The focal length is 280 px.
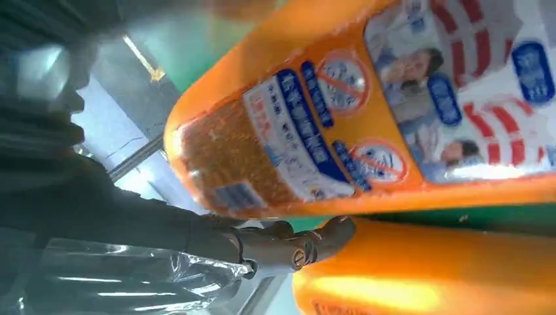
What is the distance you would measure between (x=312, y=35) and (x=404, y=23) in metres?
0.025

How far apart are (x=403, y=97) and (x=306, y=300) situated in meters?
0.151

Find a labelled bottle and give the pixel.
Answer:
(367, 118)

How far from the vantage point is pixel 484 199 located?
2.87 inches

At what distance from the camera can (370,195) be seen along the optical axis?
89 millimetres

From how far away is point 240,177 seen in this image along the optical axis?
0.120 m

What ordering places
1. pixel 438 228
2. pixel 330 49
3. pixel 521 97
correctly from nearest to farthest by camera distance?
pixel 521 97
pixel 330 49
pixel 438 228

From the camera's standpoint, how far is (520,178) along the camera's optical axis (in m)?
0.063

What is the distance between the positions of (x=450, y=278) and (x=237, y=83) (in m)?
0.124

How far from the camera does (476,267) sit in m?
0.122

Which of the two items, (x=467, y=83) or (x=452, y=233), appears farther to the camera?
(x=452, y=233)

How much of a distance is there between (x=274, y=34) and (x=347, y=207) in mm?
62

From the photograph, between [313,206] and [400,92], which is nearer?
[400,92]

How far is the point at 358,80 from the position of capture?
7.2 centimetres

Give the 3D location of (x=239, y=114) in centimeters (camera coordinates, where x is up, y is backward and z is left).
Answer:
(1.6, -10.4, 1.4)

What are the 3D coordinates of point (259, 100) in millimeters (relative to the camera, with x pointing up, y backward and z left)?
(20, -95, 6)

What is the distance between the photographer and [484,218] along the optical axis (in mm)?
140

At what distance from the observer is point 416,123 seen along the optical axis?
2.70 inches
